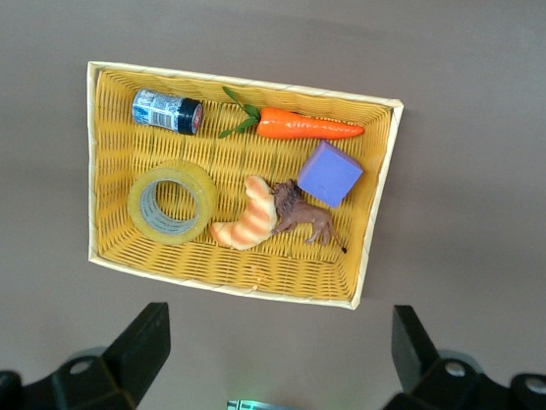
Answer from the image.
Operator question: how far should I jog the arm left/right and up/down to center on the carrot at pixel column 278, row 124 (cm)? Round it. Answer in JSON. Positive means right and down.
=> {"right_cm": -3, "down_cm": -9}
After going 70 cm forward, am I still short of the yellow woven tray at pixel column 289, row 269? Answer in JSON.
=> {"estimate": false}
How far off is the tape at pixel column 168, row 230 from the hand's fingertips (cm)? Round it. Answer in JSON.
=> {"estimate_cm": 42}
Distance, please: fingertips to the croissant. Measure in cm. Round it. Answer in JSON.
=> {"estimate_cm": 38}
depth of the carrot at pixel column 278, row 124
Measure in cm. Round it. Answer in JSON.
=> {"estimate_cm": 50}
